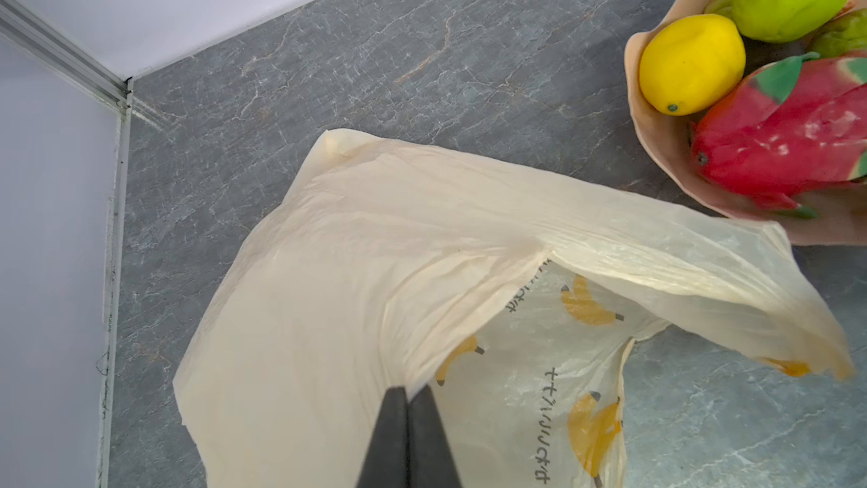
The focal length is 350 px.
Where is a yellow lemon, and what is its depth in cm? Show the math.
Pixel: (691, 70)
Edge pixels: (674, 22), (708, 106)
Span in pixels = √((708 - 674)² + (106 - 22)²) = 91 px
Real span ≈ 7.4 cm
Depth = focal length × real span / span in pixels = 350 × 7.4 / 91 = 28.5 cm
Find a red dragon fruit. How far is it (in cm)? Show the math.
Pixel: (798, 133)
Edge pixels: (793, 57), (793, 214)
Span in pixels = 214 - 57 = 157 px
Real span ≈ 10.6 cm
Depth = focal length × real span / span in pixels = 350 × 10.6 / 157 = 23.6 cm
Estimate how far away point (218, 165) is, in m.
0.47
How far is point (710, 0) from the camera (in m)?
0.33
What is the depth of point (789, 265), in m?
0.17
